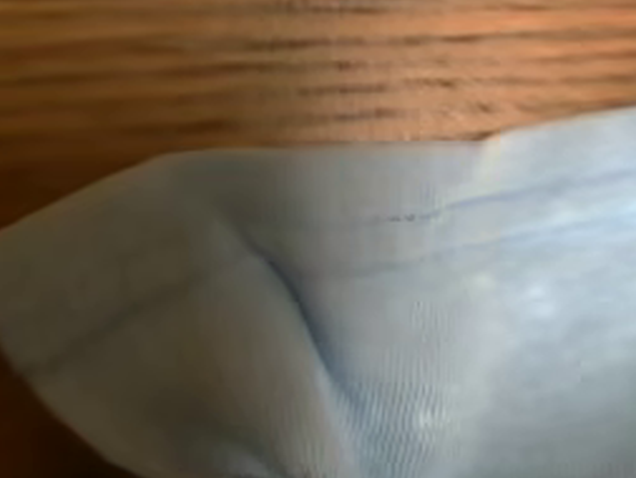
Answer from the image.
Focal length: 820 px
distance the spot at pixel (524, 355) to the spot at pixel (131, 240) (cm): 5.2
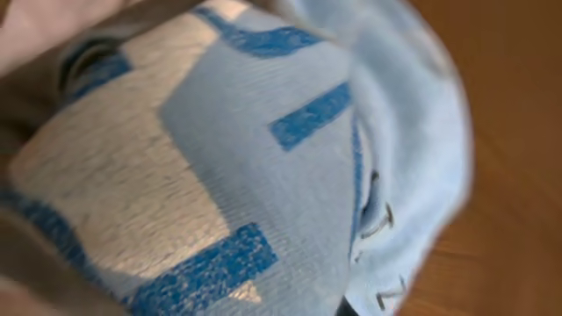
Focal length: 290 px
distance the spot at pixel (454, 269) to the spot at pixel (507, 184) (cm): 31.0
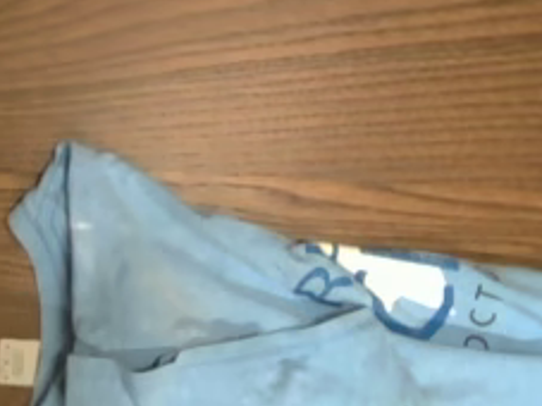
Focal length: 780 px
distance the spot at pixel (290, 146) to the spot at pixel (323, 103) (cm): 3.3
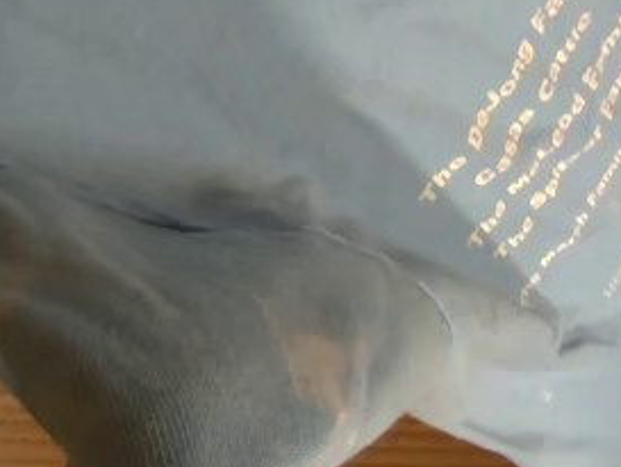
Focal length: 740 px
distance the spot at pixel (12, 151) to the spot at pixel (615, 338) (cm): 33.8
